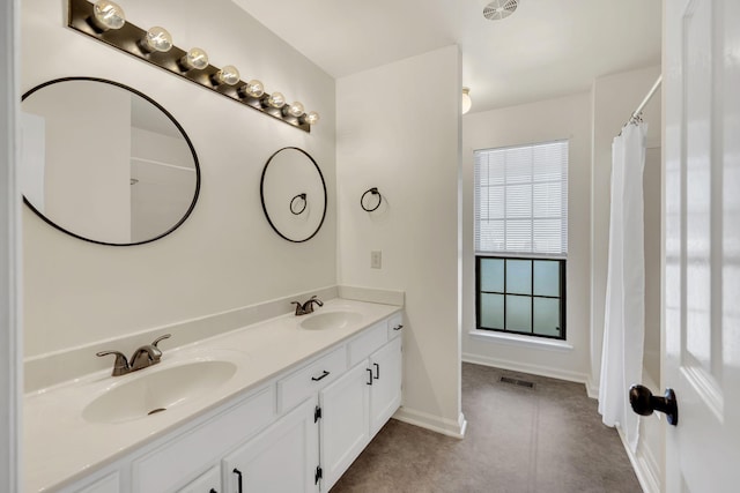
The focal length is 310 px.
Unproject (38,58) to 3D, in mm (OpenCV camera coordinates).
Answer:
(-1093, -622, 1015)

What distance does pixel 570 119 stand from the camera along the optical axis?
107 inches

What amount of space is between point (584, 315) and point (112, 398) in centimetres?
326

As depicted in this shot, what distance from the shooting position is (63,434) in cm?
79

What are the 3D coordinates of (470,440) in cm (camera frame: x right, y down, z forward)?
(65, 126, 199)

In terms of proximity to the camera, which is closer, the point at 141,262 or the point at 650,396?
the point at 650,396

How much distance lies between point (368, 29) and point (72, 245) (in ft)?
6.03

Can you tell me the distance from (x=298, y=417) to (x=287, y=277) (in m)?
0.90

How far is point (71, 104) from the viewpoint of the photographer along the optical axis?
1.08 meters

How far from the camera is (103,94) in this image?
1.16 m

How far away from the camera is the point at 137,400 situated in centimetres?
113

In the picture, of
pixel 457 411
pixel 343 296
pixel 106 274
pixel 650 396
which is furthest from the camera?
pixel 343 296

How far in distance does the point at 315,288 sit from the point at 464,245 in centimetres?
169

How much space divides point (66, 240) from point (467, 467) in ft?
7.13

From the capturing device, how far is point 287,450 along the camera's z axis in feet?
4.02

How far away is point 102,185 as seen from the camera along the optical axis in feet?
3.80

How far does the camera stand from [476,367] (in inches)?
121

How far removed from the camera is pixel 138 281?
4.14 feet

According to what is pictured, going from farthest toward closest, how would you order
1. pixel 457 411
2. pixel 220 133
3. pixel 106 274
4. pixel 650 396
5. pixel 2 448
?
pixel 457 411 > pixel 220 133 > pixel 106 274 > pixel 650 396 > pixel 2 448

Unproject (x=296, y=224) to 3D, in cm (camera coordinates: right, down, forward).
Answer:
(-49, -15, 205)

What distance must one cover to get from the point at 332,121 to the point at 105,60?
1.44m

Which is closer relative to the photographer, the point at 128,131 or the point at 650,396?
the point at 650,396

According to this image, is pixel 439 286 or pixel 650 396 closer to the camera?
pixel 650 396
